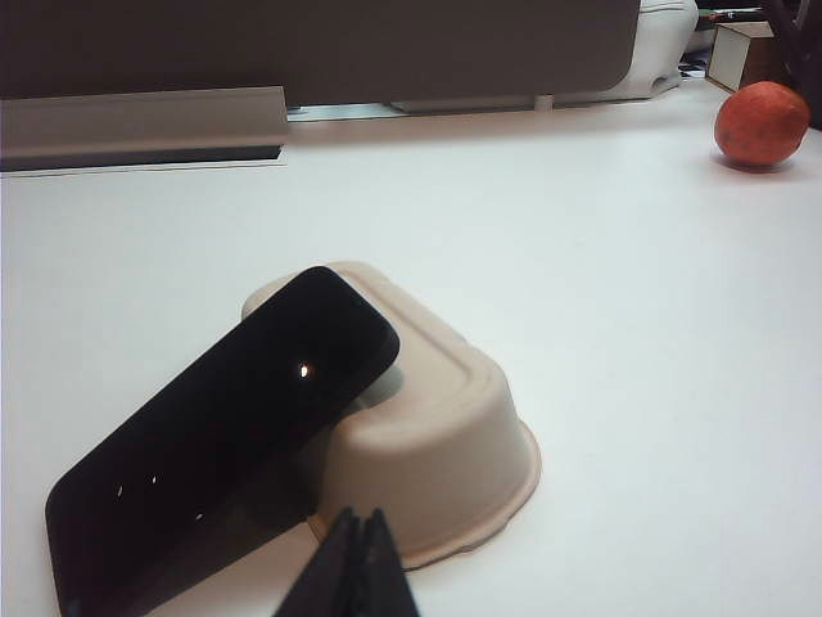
* **lateral correction for the overturned beige tray near (437, 436):** right
* **lateral correction for the phone near (218, 436):** left by 73mm
* **axial distance tip to the phone near (218, 436):** 108mm
* **gripper advance to level with the overturned beige tray near (437, 436):** 106mm
